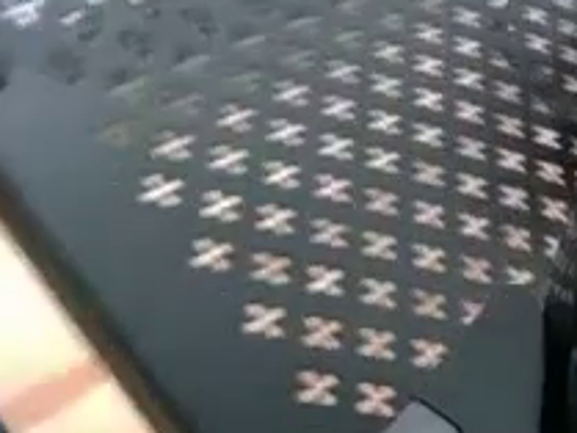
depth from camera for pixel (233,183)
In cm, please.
19.3 centimetres
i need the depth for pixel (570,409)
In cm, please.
8.2 centimetres
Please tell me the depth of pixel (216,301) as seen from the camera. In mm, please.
178 millimetres
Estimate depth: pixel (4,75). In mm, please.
188 millimetres
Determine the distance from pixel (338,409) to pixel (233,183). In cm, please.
5.2 centimetres
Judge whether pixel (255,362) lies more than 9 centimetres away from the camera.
yep
